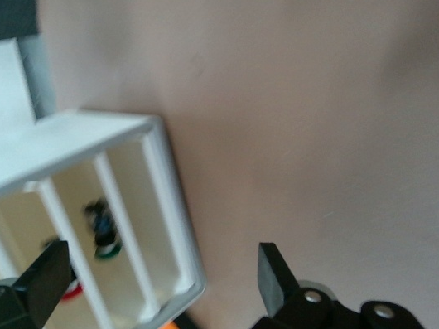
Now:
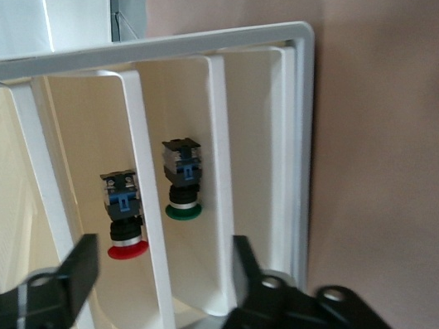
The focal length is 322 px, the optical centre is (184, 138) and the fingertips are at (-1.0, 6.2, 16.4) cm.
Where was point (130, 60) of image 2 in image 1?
[44, 173]
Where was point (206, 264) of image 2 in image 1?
[134, 285]
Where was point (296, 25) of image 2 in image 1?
[148, 120]
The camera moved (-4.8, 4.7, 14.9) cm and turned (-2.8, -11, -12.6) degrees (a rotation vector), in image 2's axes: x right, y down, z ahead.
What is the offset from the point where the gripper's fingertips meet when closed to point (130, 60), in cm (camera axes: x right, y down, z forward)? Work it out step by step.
Same point in image 1: (44, 173)
Lens distortion: small
Without the rotation = (44, 173) rotated by (2.8, 11, 12.6) degrees = (110, 133)
Parallax in y = 133 − 60 = 73 px
Pixels from centre = 133 − 138 = -5 px
Depth = (focal length × move down − pixels from centre × move ahead) ÷ parallax = (322 × 4.7 − (-5) × 14.9) ÷ 73 = (1513.4 − (-74.5)) ÷ 73 = 1587.9 ÷ 73 = 21.8 cm
Right of the camera = (x − centre x) × depth ÷ focal length = (130 − 184) × 21.8 ÷ 322 = -3.7 cm
Down from the camera = (y − centre y) × depth ÷ focal length = (60 − 138) × 21.8 ÷ 322 = -5.3 cm
Offset = (right, down, depth) − fingertips = (-3.7, -5.3, 21.8) − (-1.0, 6.2, 16.4) = (-2.7, -11.5, 5.4) cm
Between the fingers? no
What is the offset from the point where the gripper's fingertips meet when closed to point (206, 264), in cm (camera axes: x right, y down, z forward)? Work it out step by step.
Same point in image 1: (134, 285)
Lens distortion: small
Without the rotation = (134, 285) rotated by (2.8, 11, 12.6) degrees = (168, 257)
Parallax in x = 168 − 206 = -38 px
Pixels from centre = 168 − 184 = -16 px
Depth = (focal length × move right − pixels from centre × move ahead) ÷ parallax = (322 × (-4.8) − (-16) × 14.9) ÷ (-38) = (-1545.6 − (-238.4)) ÷ (-38) = -1307.2 ÷ (-38) = 34.4 cm
Right of the camera = (x − centre x) × depth ÷ focal length = (206 − 184) × 34.4 ÷ 322 = 2.4 cm
Down from the camera = (y − centre y) × depth ÷ focal length = (264 − 138) × 34.4 ÷ 322 = 13.5 cm
Offset = (right, down, depth) − fingertips = (2.4, 13.5, 34.4) − (-1.0, 6.2, 16.4) = (3.4, 7.3, 18.0) cm
Between the fingers? no
